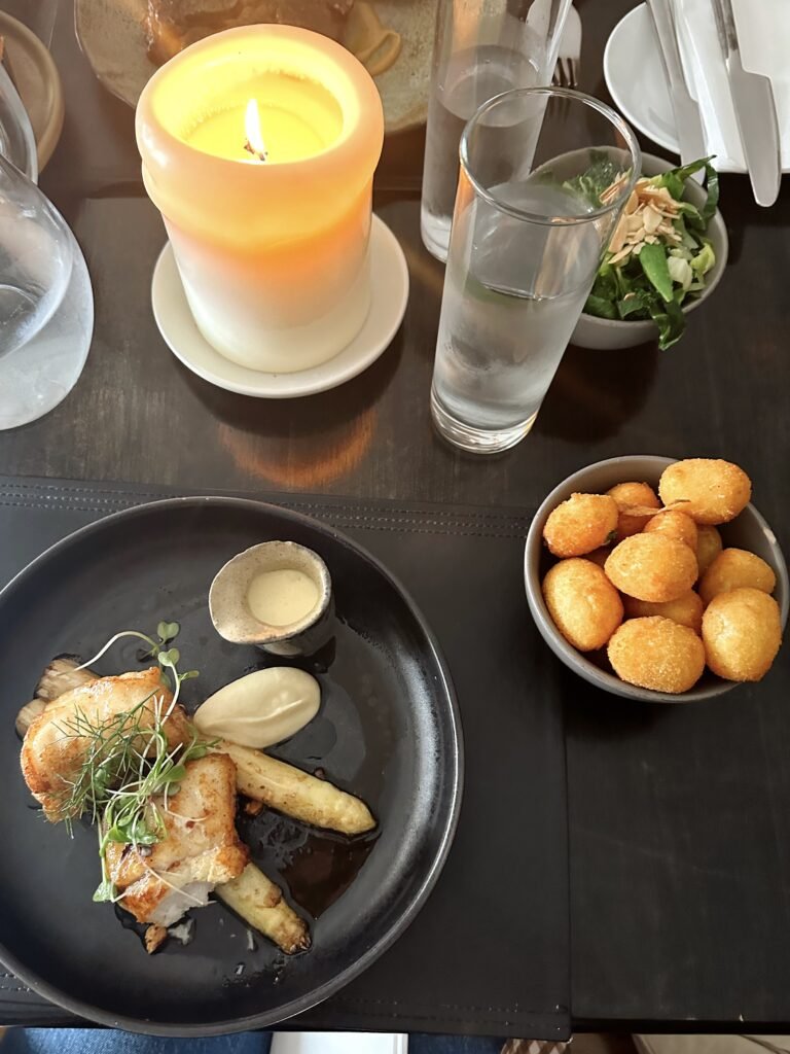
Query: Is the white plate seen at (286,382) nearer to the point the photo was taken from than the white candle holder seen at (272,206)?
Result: no
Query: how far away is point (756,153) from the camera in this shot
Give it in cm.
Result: 63.6
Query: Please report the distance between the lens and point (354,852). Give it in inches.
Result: 20.2
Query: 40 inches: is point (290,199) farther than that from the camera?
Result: no
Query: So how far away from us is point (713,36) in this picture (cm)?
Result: 66.9
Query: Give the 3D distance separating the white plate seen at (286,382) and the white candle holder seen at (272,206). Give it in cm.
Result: 11.7
